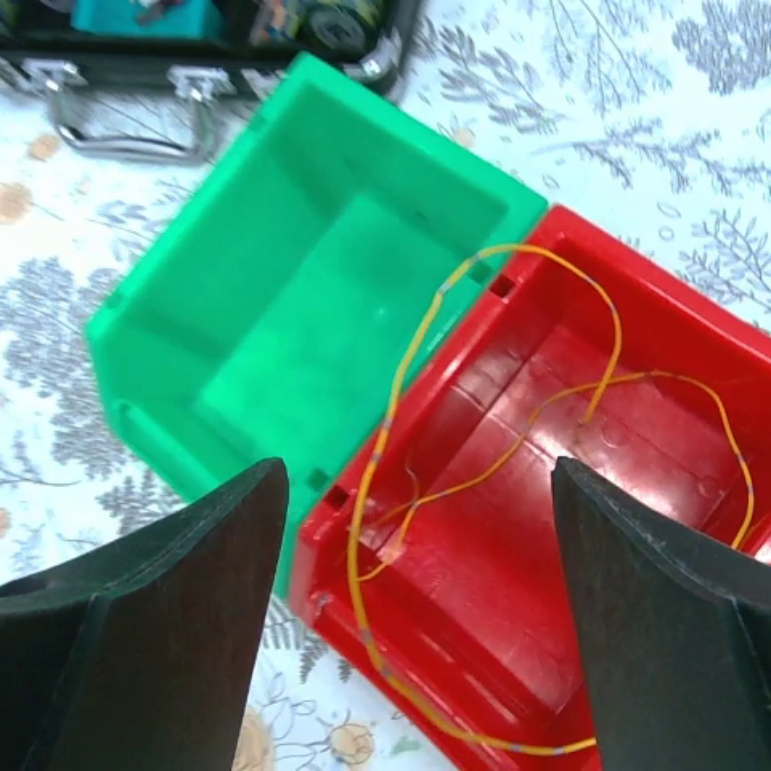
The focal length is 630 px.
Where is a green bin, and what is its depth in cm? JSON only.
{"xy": [251, 341], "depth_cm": 31.1}
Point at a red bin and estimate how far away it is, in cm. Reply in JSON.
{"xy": [473, 625], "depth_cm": 26.2}
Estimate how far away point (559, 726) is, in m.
0.235
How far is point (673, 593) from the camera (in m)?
0.079
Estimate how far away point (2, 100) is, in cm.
39.1
